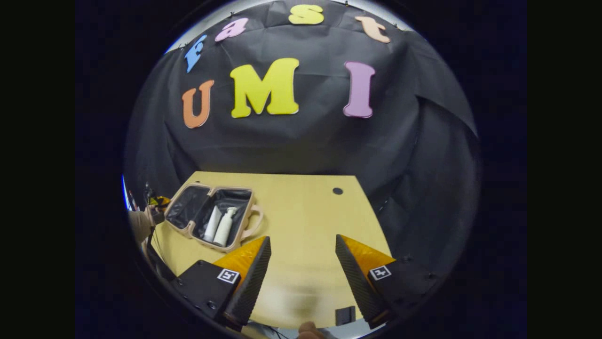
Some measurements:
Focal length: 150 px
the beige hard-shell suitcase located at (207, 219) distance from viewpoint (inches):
21.3
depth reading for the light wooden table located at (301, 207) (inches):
25.8
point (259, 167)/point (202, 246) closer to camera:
point (202, 246)
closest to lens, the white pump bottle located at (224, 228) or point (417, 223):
white pump bottle located at (224, 228)
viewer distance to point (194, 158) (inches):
33.3
